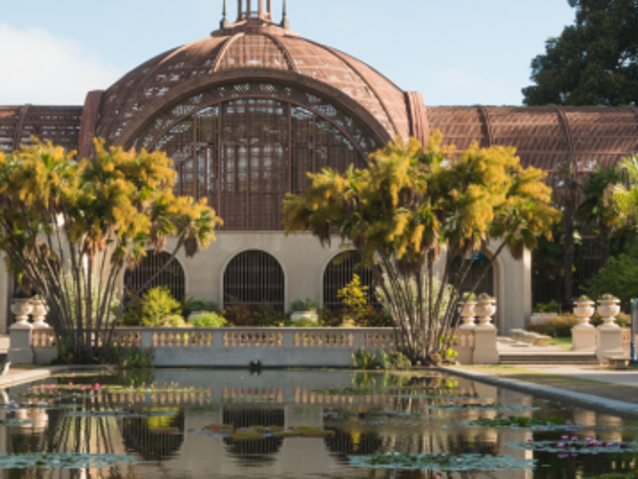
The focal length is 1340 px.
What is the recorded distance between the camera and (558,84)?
70.0 m

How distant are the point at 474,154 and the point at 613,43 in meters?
37.3

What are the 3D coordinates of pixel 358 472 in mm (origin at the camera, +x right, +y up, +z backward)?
(373, -2232, -12878)

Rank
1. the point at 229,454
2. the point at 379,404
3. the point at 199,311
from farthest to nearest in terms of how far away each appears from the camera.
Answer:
the point at 199,311
the point at 379,404
the point at 229,454

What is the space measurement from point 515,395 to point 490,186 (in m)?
8.86

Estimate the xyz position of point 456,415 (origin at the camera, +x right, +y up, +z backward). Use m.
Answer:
(2.01, -2.58, -19.77)

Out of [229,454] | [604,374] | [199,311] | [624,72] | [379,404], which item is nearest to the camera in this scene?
[229,454]

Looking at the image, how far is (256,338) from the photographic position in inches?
1413

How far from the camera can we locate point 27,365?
1305 inches

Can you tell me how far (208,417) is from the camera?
19153 millimetres

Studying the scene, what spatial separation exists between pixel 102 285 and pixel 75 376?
4649 mm

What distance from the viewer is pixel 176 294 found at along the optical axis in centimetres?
4748

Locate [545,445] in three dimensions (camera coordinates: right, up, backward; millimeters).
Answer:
(2619, -2388, -15651)

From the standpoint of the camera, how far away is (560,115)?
53780 millimetres

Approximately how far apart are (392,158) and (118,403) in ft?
40.8

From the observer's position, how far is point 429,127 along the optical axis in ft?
168

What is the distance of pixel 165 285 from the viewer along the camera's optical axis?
47775mm

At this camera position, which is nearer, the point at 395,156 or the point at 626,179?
the point at 395,156

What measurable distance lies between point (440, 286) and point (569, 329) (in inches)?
547

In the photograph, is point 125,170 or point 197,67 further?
point 197,67

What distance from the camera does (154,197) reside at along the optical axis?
32341mm

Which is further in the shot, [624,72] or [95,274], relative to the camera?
[624,72]

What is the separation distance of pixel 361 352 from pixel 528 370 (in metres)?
4.64
